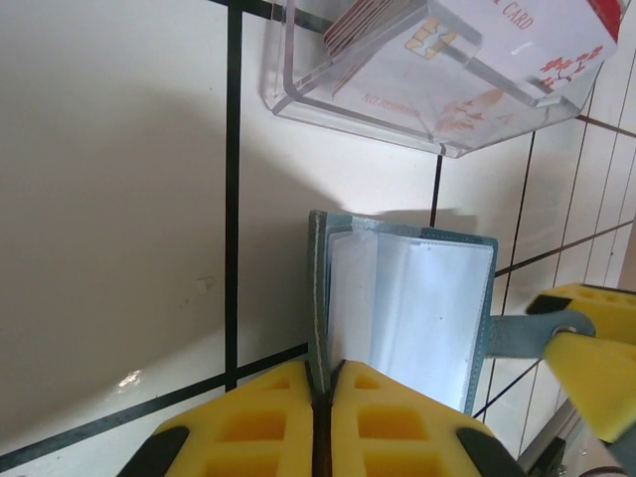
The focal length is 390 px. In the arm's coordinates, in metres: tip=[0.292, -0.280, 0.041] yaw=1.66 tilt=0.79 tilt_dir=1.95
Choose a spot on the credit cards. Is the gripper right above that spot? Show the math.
Credit cards: pixel (477, 50)
Where the gripper would land: (245, 336)
Offset right in the image ≈ 0.051 m
Offset up in the image ≈ 0.079 m
Image right, in the arm's axes = (cos(yaw), sin(yaw)) = (cos(1.66), sin(1.66)) = (-0.089, 0.996)
Image up, in the arm's axes = (-sin(yaw), cos(yaw)) = (-0.996, -0.089)
Move = offset right * image right + offset up * image up = 0.051 * (-0.089, 0.996) + 0.079 * (-0.996, -0.089) = (-0.083, 0.044) m
Target = tip + move = (0.292, -0.280) + (-0.083, 0.044) = (0.209, -0.236) m
Length of the move = sqrt((-0.083)^2 + 0.044^2) = 0.094 m
Lined up (within 0.02 m)? 0.094 >= 0.02, so no
